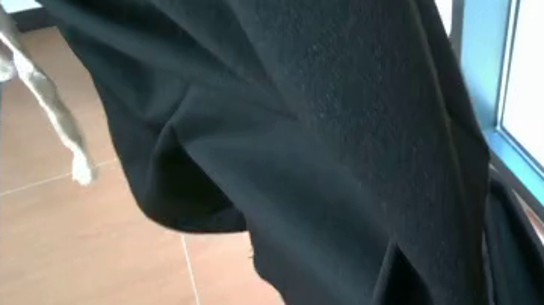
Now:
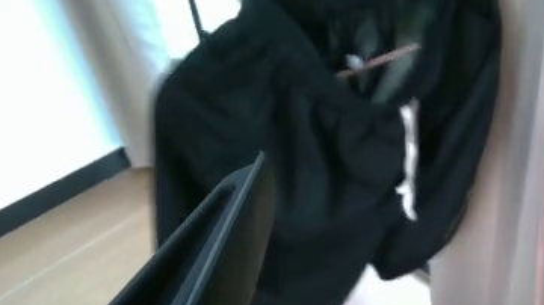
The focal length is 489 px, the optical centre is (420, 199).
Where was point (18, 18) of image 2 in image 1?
out of view
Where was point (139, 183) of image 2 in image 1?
hidden
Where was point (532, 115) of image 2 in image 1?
out of view
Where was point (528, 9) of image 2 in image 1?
out of view
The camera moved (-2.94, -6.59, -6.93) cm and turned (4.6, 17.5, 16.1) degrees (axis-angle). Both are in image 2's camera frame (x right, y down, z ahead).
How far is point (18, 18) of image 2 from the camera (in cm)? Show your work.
In image 1: out of view, so can't triangulate
Depth by eye ≈ 147.2 cm
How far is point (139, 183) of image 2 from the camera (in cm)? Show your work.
In image 1: hidden, so can't triangulate
Depth by eye ≈ 185.2 cm
